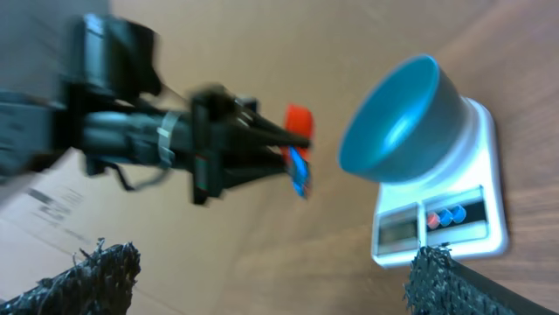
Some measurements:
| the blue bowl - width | 14 centimetres |
